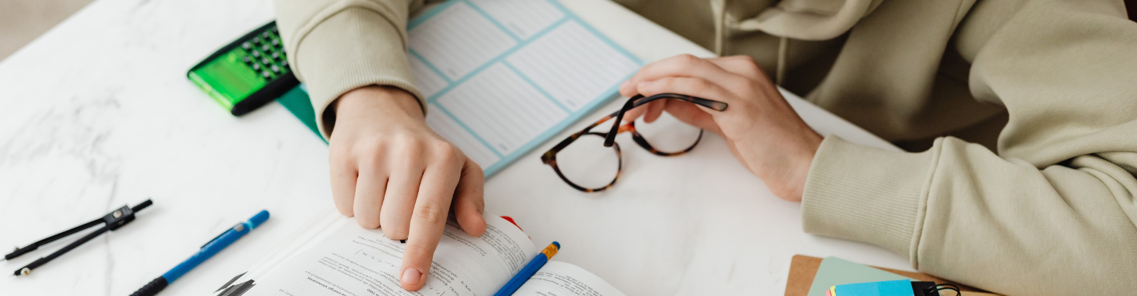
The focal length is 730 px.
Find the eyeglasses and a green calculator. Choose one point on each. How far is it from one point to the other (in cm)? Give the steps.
Eyeglasses: at (596, 150), depth ~ 53.8 cm
Green calculator: at (247, 72), depth ~ 56.1 cm
Offset across the image ~ 27.6 cm
Depth offset = 56.1 - 53.8 = 2.3 cm
Straight-line distance = sqrt(offset across the image**2 + depth offset**2) = sqrt(27.6**2 + 2.3**2) = 27.7 cm
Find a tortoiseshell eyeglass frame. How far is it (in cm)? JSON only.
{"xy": [625, 128], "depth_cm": 53.4}
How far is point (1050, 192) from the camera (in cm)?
44.8
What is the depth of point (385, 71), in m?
0.526
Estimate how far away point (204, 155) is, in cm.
51.0
